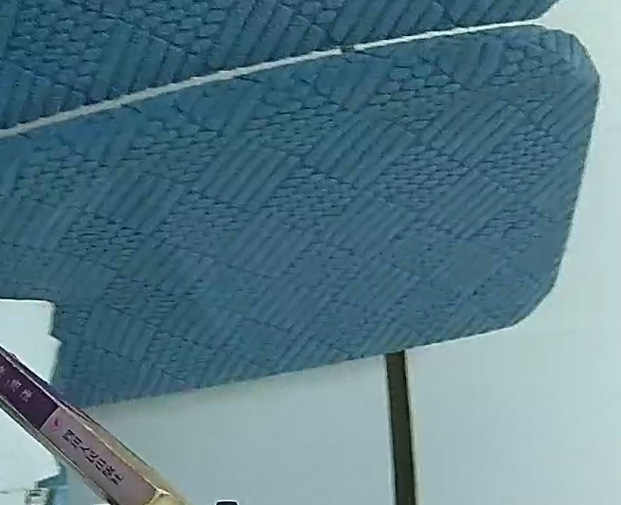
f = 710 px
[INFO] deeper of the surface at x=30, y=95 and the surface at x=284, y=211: the surface at x=284, y=211
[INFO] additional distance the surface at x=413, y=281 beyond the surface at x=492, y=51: 19.2 cm
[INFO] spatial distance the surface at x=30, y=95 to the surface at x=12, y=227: 11.0 cm
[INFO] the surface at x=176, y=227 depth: 55.1 cm
